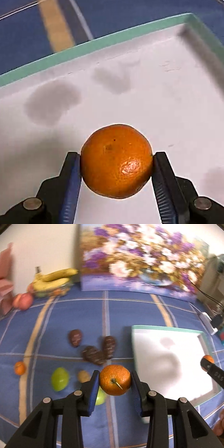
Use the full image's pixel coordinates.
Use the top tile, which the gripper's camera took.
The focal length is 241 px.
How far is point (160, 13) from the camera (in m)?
0.290
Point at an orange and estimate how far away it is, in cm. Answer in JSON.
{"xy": [117, 167], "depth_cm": 10.5}
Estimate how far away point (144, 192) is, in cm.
18.5
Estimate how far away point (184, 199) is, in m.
0.078
